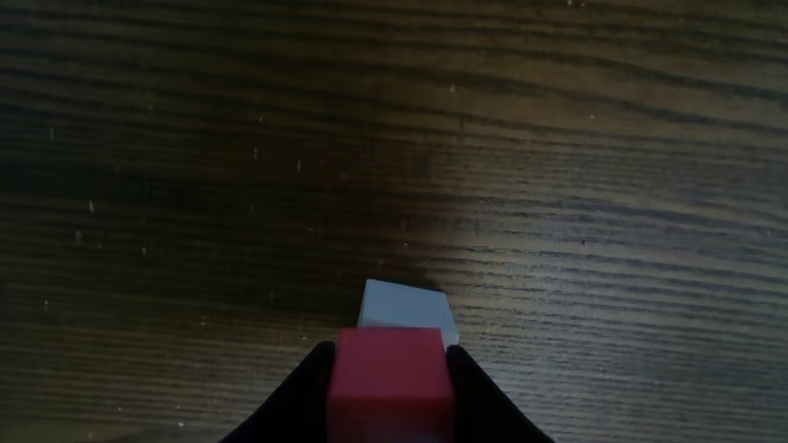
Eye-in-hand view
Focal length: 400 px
the red cube at [384, 384] depth value: 7.8 centimeters
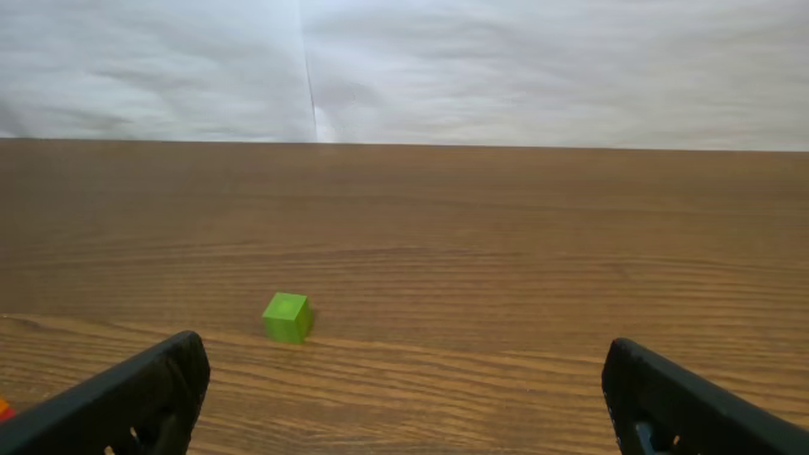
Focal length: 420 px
the green cube depth value: 31.4 centimeters
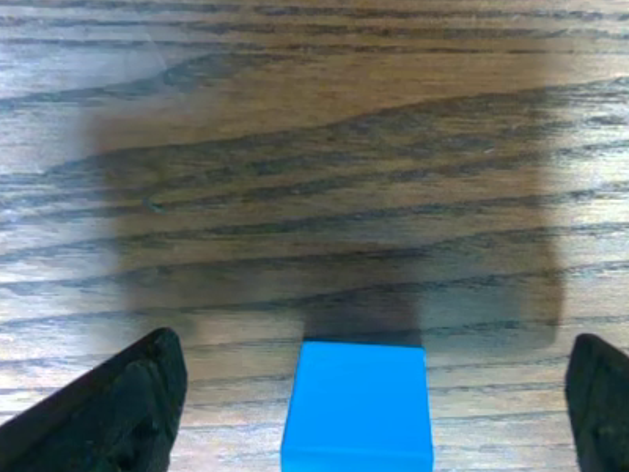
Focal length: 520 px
the blue cube depth value: 9.1 centimeters
